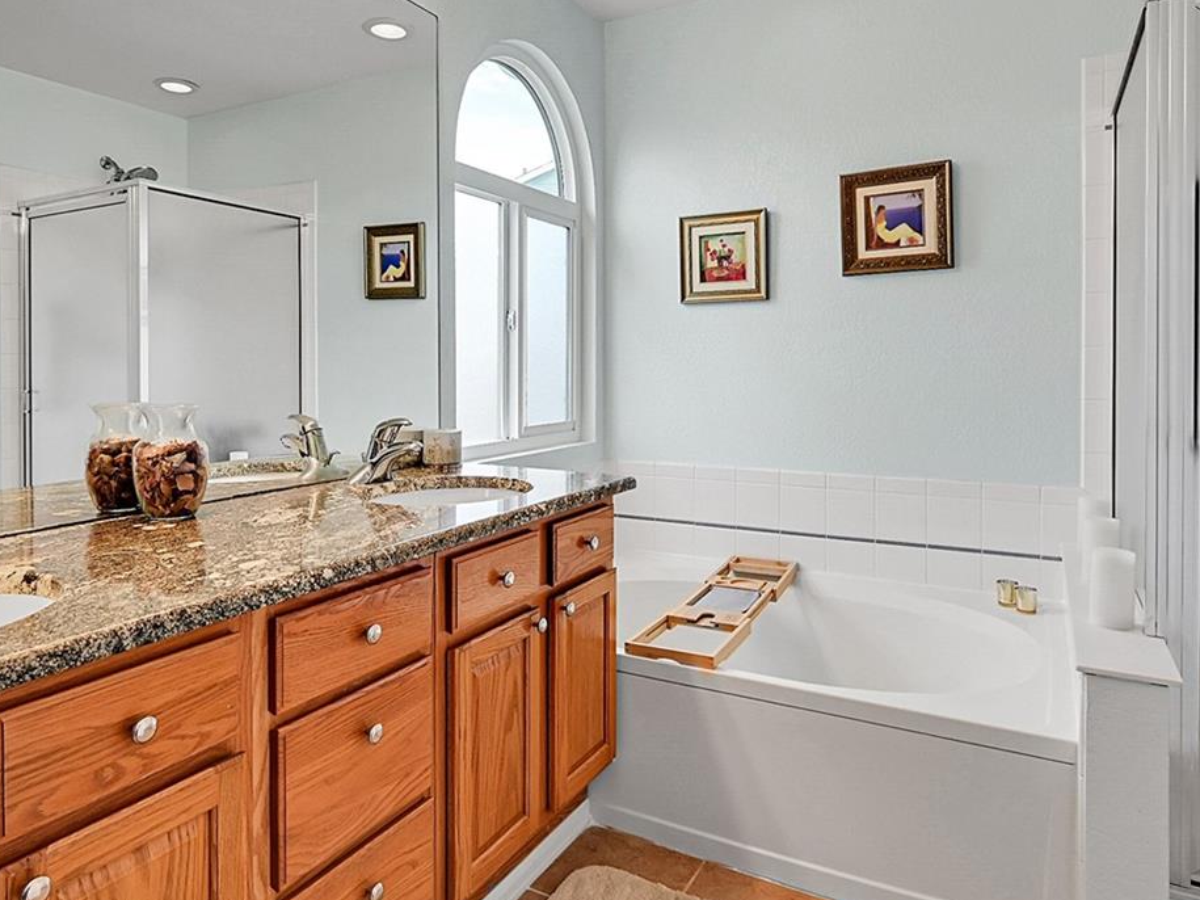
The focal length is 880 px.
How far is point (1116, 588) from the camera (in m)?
1.736
